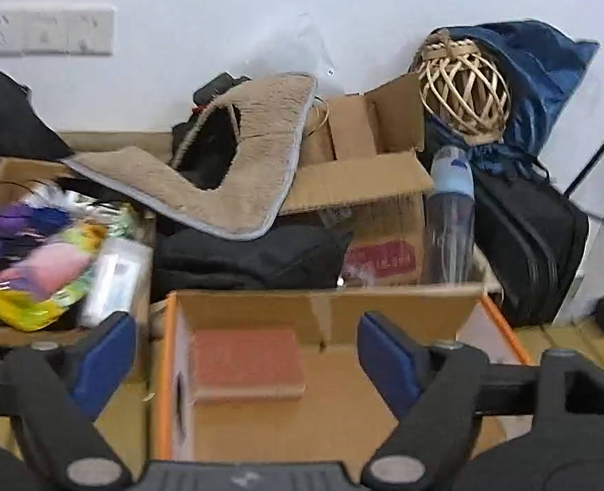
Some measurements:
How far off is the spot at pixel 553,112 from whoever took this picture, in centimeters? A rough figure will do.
89 centimeters.
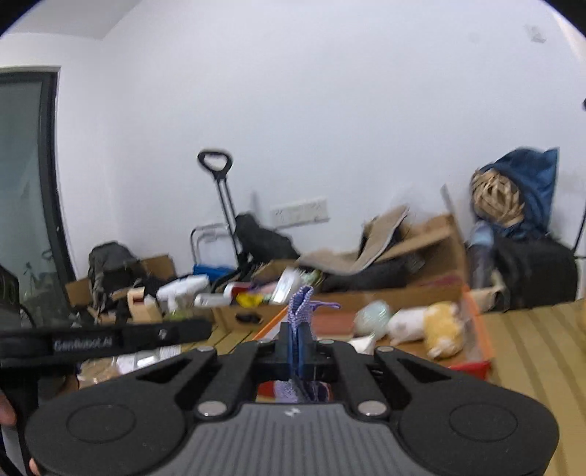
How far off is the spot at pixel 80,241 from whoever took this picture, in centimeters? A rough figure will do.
144 centimeters.
